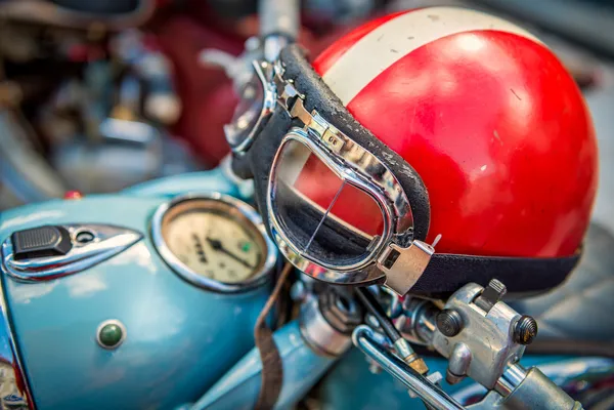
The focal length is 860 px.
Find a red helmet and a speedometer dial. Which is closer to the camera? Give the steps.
Red helmet: at (473, 128), depth ≈ 58.9 cm
Speedometer dial: at (214, 241), depth ≈ 69.3 cm
Depths: 58.9 < 69.3
Answer: red helmet
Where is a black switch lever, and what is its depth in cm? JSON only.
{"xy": [41, 242], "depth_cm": 62.1}
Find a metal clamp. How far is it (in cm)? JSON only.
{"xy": [478, 336], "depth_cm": 57.3}
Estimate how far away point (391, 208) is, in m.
0.564
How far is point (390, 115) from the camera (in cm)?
59.2
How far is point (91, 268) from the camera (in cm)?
62.9
